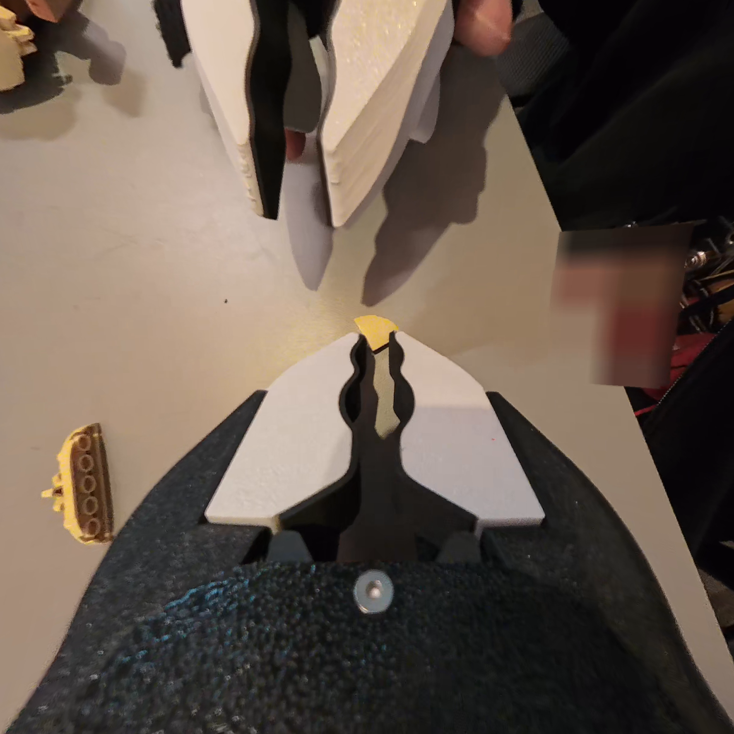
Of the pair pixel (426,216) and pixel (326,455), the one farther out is pixel (426,216).
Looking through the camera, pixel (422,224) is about 15.8 centimeters away.
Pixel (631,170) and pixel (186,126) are 21.6 centimeters apart.
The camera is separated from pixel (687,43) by 14.2 centimeters.
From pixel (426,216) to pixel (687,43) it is 13.6 centimeters.
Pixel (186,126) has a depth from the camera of 16.6 centimeters.
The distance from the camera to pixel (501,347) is 14.9 centimeters.
